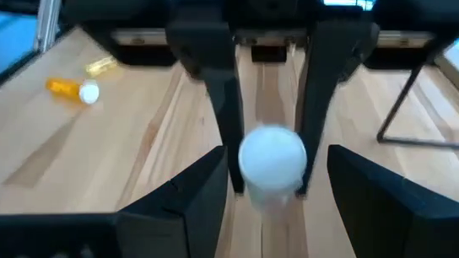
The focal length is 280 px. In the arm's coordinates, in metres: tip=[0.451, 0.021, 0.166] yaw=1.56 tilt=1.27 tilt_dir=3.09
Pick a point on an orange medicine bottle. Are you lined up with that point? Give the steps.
Orange medicine bottle: at (81, 92)
Spot straight below the gripper: (283, 156)
Offset right in the image ≈ -0.223 m
Offset up in the image ≈ 0.218 m
Image right, in the arm's axes = (cos(yaw), sin(yaw)) = (cos(1.56), sin(1.56)) = (0.011, 1.000)
Image up, in the arm's axes = (-sin(yaw), cos(yaw)) = (-1.000, 0.011)
Move = offset right × image right + offset up × image up = -0.223 × (0.011, 1.000) + 0.218 × (-1.000, 0.011) = (-0.220, -0.221) m
New position = tip + move = (0.451, 0.021) + (-0.220, -0.221) = (0.231, -0.200) m
Length of the move = √((-0.220)² + (-0.221)²) = 0.312 m
Lined up (within 0.02 m)? 0.312 ≥ 0.02, so no
